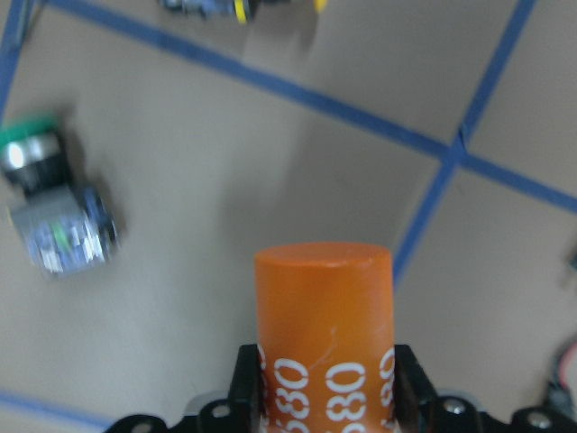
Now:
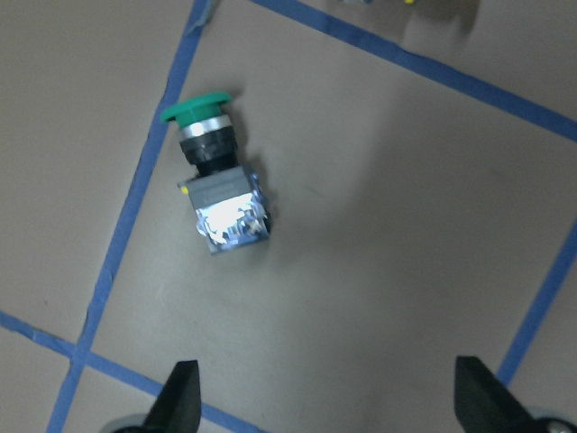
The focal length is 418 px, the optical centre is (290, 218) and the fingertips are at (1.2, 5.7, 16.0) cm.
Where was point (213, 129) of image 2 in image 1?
[36, 158]
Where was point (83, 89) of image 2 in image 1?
out of view
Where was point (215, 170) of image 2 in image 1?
[42, 195]
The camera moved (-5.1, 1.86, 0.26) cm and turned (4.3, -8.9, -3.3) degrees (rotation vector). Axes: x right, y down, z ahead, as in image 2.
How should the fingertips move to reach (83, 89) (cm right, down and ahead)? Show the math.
In image 1: out of view, so can't triangulate
Depth by eye ~ 24.0 cm
Right of the camera = (x - centre x) * depth / focal length = (83 - 290) * 24.0 / 418 = -11.9 cm
Down from the camera = (y - centre y) * depth / focal length = (89 - 218) * 24.0 / 418 = -7.4 cm
Offset = (right, down, depth) - fingertips = (-11.9, -7.4, 24.0) - (1.2, 5.7, 16.0) = (-13.1, -13.1, 8.0) cm
Would closing now pinch that exact spot? no
